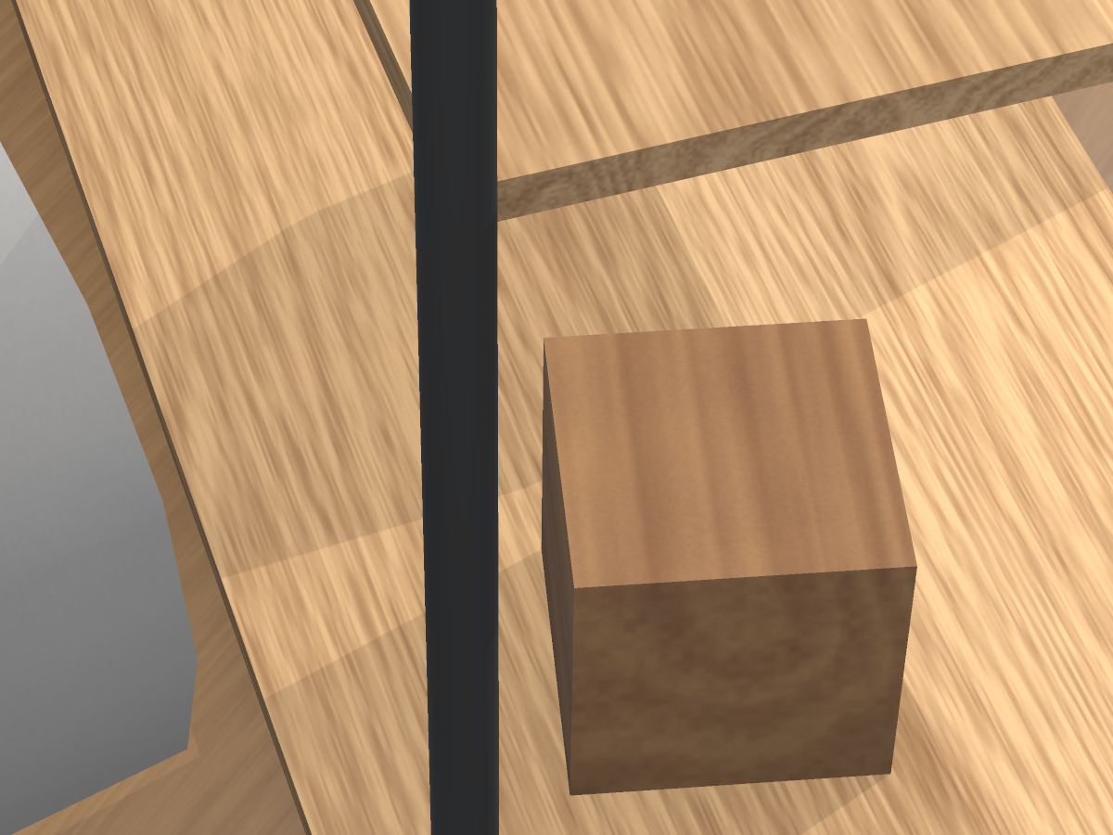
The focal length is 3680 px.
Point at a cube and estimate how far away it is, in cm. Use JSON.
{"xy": [723, 556], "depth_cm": 57.8}
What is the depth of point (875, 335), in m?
0.686
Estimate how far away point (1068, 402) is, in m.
0.675
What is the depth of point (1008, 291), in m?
0.694
